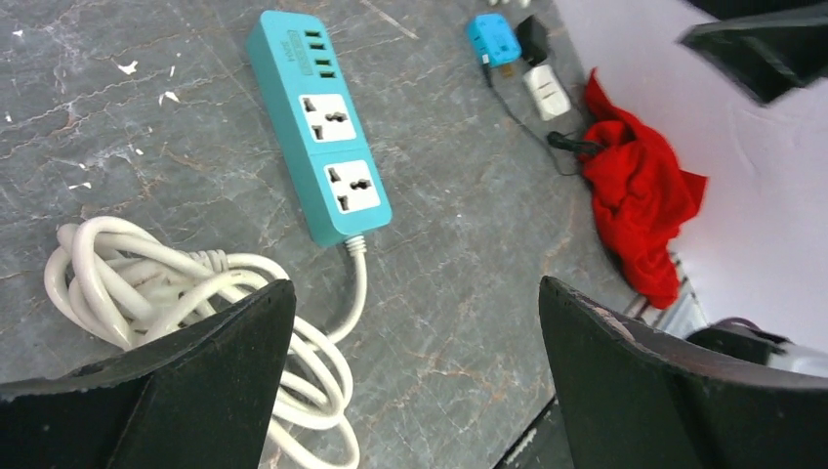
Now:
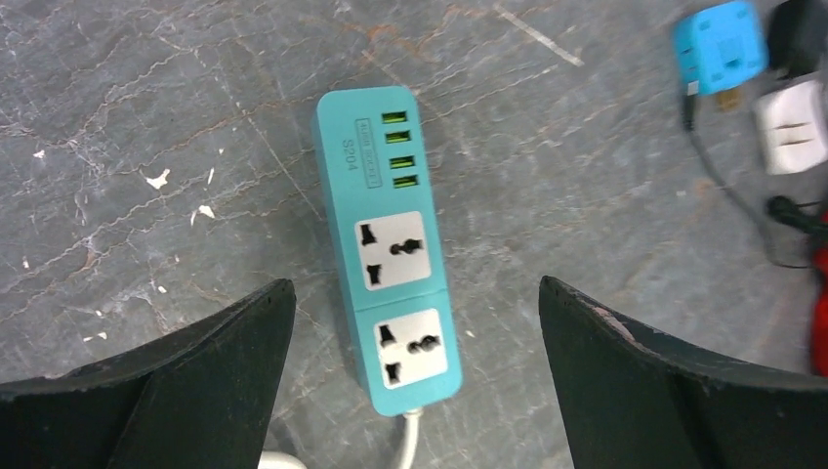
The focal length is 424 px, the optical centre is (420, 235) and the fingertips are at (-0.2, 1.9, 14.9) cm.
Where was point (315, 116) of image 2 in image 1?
[258, 27]
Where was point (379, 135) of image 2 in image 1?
[305, 43]
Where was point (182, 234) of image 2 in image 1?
[152, 110]
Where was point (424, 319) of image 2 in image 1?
[357, 166]
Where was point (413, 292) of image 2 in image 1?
[347, 147]
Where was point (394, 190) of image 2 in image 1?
[322, 78]
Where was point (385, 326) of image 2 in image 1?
[331, 168]
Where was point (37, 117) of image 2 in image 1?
[15, 5]
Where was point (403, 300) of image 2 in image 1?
[341, 151]
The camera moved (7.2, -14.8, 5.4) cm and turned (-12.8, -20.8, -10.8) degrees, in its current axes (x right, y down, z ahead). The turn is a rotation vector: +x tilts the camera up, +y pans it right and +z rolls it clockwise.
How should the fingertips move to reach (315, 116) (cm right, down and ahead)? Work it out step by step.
Same point in image 1: (258, 27)
Lens distortion: small
Without the rotation = (258, 27) rotated by (12.8, 20.8, 10.8) degrees = (462, -106)
Parallax in y = -106 - 116 = -222 px
Pixels from centre = -106 - 235 = -341 px
Depth = (focal length * move down - pixels from centre * move ahead) / parallax = (424 * (-14.8) - (-341) * 5.4) / (-222) = (-6275.2 - (-1841.4)) / (-222) = -4433.8 / (-222) = 20.0 cm
Right of the camera = (x - centre x) * depth / focal length = (315 - 420) * 20.0 / 424 = -5.0 cm
Down from the camera = (y - centre y) * depth / focal length = (116 - 235) * 20.0 / 424 = -5.6 cm
From the fingertips = (right, down, depth) - fingertips = (-5.0, -5.6, 20.0) - (-0.2, 1.9, 14.9) = (-4.8, -7.5, 5.1) cm
Would closing now pinch that exact spot? no
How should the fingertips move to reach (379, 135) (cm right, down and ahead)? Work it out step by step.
Same point in image 1: (305, 43)
Lens distortion: small
Without the rotation = (305, 43) rotated by (12.8, 20.8, 10.8) degrees = (509, -88)
Parallax in y = -88 - 135 = -223 px
Pixels from centre = -88 - 235 = -323 px
Depth = (focal length * move down - pixels from centre * move ahead) / parallax = (424 * (-14.8) - (-323) * 5.4) / (-223) = (-6275.2 - (-1744.2)) / (-223) = -4531 / (-223) = 20.3 cm
Right of the camera = (x - centre x) * depth / focal length = (379 - 420) * 20.3 / 424 = -2.0 cm
Down from the camera = (y - centre y) * depth / focal length = (135 - 235) * 20.3 / 424 = -4.8 cm
From the fingertips = (right, down, depth) - fingertips = (-2.0, -4.8, 20.3) - (-0.2, 1.9, 14.9) = (-1.8, -6.7, 5.4) cm
Would closing now pinch that exact spot? no
